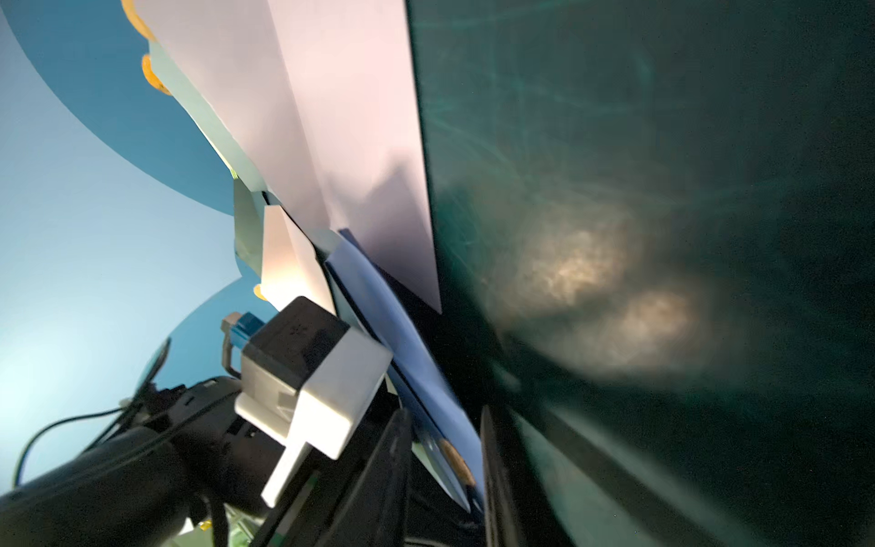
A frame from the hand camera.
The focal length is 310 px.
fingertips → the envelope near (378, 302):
5.6 centimeters
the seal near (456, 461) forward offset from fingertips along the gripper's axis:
1.9 centimeters
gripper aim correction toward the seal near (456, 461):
right by 0.7 centimeters, then down by 4.6 centimeters
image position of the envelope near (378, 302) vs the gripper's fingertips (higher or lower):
higher
